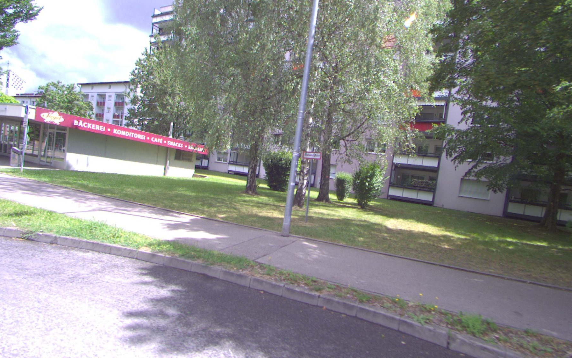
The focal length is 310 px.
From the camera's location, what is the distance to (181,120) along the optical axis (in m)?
33.8

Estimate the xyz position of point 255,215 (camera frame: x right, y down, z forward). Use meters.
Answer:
(-0.95, 1.10, 9.82)

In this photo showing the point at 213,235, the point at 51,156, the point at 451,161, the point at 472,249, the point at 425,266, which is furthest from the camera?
the point at 451,161

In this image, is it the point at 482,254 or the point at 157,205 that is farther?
the point at 157,205

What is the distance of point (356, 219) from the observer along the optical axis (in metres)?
11.8

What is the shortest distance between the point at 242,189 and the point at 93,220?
13.9 m

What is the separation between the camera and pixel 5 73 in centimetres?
5489

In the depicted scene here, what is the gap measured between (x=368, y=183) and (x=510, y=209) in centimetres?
1394

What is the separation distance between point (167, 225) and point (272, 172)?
1543 centimetres

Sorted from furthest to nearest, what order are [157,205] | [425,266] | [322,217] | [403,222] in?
[403,222], [322,217], [157,205], [425,266]

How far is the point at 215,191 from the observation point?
16.3 m

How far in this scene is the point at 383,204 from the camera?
2180cm

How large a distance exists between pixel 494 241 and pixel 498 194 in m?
16.8

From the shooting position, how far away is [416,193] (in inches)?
1048

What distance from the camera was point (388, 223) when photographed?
12.0 m

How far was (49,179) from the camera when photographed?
1260 cm

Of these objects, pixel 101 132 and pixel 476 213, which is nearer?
pixel 101 132

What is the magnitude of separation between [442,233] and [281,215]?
18.7 feet

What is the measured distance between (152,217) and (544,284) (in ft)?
27.2

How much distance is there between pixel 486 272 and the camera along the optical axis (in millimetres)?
6051

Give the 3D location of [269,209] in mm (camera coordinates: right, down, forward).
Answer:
(-638, 1103, 11794)

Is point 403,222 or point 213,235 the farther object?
point 403,222

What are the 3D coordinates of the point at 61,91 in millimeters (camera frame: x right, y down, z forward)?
(-41952, -15635, 58402)
